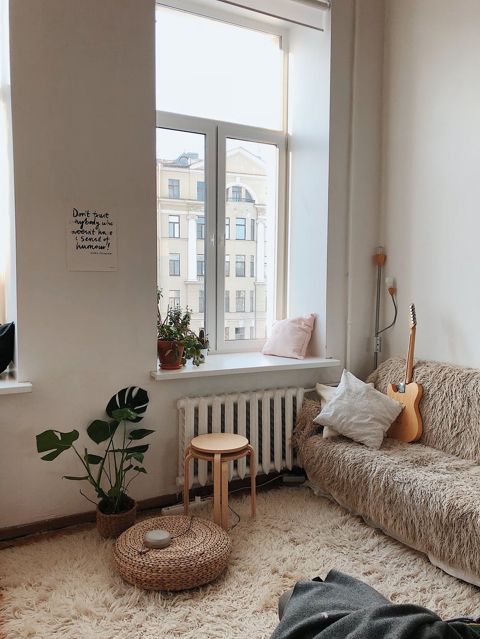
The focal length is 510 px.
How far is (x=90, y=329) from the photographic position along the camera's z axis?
246cm

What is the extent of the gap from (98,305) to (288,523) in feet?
4.67

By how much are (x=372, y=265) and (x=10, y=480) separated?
2381 millimetres

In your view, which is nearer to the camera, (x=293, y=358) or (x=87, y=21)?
(x=87, y=21)

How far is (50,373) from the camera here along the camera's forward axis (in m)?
2.38

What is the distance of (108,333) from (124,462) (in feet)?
2.19

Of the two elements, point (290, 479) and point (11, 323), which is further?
point (290, 479)

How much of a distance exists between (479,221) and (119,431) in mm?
2131

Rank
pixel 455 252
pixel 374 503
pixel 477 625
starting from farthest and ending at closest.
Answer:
pixel 455 252 > pixel 374 503 > pixel 477 625

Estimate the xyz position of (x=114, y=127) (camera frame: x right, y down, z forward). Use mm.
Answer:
(-607, -929, 2455)

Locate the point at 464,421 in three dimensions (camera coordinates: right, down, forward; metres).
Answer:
(1.10, 0.50, 2.50)

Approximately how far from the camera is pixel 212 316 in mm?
3154

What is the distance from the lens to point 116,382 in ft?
8.33

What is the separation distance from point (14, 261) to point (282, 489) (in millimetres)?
1882

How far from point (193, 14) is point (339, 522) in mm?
2959

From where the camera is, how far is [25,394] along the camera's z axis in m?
2.32

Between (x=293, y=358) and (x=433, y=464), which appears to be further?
(x=293, y=358)

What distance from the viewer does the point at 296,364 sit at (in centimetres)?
293

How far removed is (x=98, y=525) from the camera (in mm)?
2336

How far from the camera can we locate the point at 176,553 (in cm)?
196

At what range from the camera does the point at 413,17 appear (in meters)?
3.00

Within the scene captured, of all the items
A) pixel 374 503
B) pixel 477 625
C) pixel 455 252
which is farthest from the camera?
pixel 455 252

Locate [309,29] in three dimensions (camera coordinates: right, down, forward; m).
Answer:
(0.43, -1.81, 3.16)
